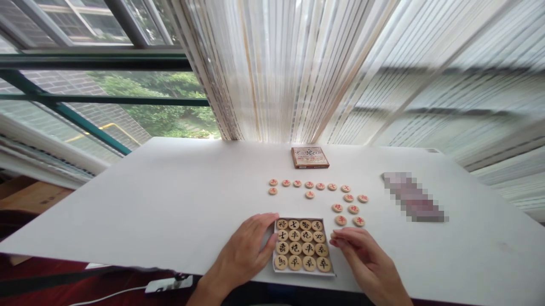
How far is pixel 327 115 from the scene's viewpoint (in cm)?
43.6

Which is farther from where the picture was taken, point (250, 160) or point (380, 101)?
point (250, 160)

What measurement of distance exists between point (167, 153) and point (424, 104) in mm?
962

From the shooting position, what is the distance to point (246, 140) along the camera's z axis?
59.7 cm

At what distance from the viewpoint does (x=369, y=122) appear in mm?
508

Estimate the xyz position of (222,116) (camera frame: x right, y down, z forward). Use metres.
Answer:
(-0.181, -0.168, 0.472)

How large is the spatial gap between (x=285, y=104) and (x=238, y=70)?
0.171m

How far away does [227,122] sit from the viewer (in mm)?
502

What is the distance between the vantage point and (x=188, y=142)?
0.558 m

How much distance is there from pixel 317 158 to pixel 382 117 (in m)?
0.309

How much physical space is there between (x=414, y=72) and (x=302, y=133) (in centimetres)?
35.9

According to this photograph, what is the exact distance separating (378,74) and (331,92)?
0.136m

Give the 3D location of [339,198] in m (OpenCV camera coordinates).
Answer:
(0.185, 0.173, 0.370)

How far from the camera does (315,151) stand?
1.651 ft

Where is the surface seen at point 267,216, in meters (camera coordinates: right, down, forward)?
(-0.012, 0.191, 0.296)

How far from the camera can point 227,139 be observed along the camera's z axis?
59.4 cm

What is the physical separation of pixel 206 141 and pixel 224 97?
0.911ft

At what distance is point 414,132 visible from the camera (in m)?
0.550

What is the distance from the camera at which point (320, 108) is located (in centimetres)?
41.4

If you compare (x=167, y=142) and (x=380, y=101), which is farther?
(x=167, y=142)
